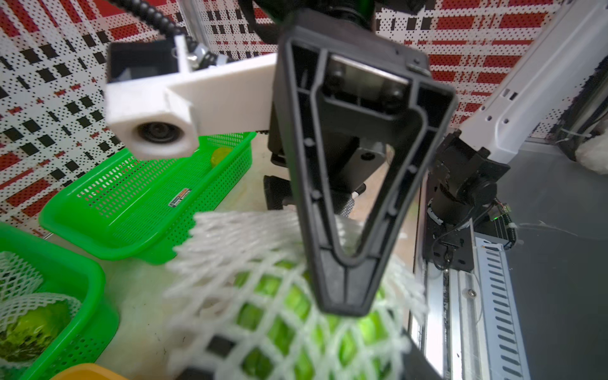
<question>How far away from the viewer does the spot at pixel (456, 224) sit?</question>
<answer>0.368 m</answer>
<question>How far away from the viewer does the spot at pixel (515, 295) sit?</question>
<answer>0.308 m</answer>
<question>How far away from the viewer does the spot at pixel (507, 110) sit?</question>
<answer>0.255 m</answer>
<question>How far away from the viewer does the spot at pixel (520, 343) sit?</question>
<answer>0.270 m</answer>
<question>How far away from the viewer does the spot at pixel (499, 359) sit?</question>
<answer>0.262 m</answer>
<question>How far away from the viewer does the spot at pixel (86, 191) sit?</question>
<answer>0.420 m</answer>
